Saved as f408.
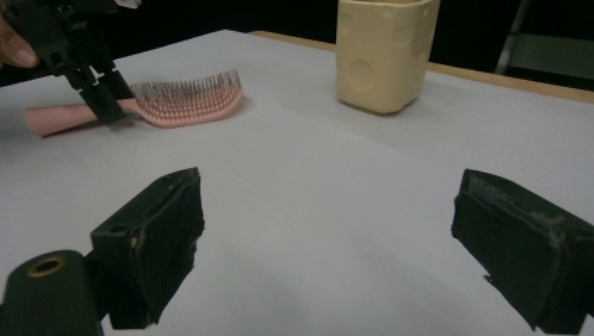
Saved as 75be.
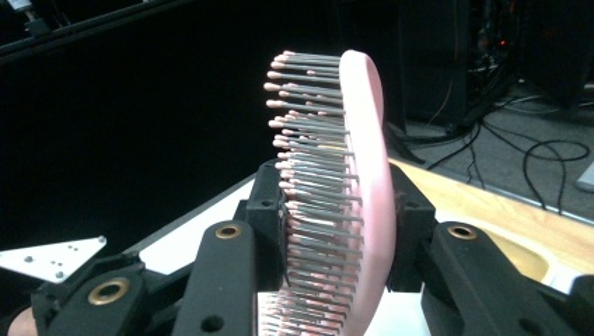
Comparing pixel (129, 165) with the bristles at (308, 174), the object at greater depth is pixel (129, 165).
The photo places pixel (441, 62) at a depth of 137.3 centimetres.
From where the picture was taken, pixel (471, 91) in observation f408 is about 37.1 centimetres away.
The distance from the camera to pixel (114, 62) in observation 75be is 95.3 centimetres.
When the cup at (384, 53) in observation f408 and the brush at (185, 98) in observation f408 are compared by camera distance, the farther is the brush.
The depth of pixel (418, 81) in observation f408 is 32.9 centimetres.
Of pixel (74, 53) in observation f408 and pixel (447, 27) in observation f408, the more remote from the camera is pixel (447, 27) in observation f408.
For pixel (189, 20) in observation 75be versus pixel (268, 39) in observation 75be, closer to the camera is pixel (189, 20) in observation 75be.
